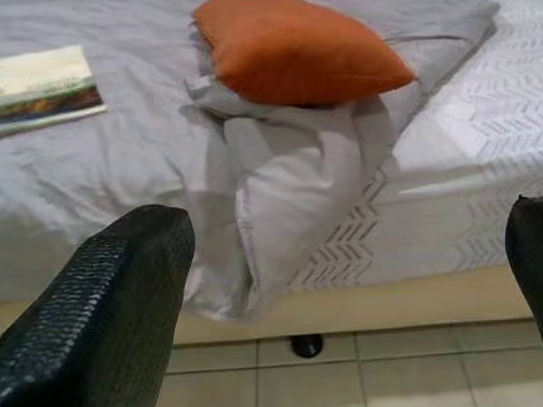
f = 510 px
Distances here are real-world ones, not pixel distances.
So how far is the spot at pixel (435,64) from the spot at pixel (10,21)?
0.860 m
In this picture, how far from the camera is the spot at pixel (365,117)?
0.667 m
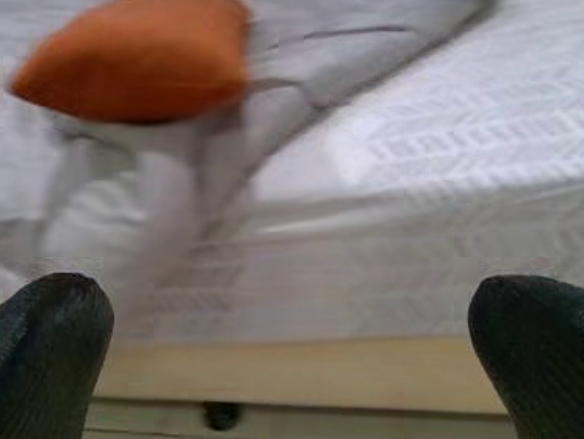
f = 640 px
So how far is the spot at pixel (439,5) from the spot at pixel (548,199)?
0.358 m
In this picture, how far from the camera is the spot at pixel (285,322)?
0.743 m
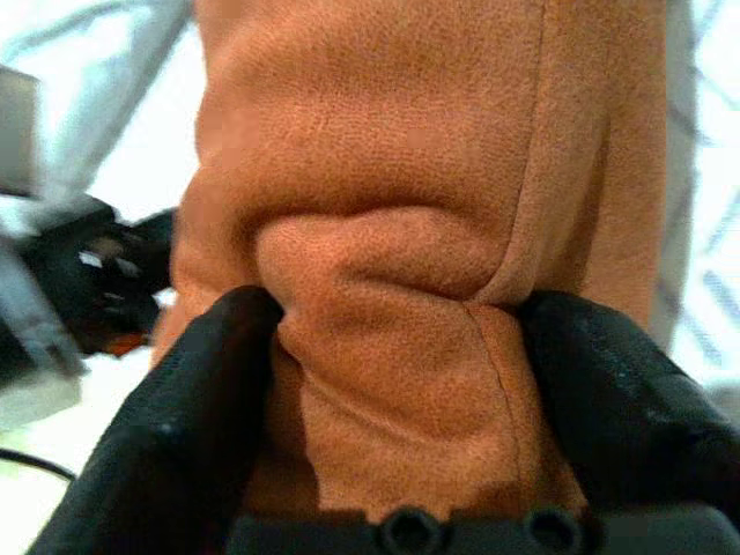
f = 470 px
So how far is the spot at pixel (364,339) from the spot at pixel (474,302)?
0.020 m
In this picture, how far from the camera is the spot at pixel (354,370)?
0.078 m
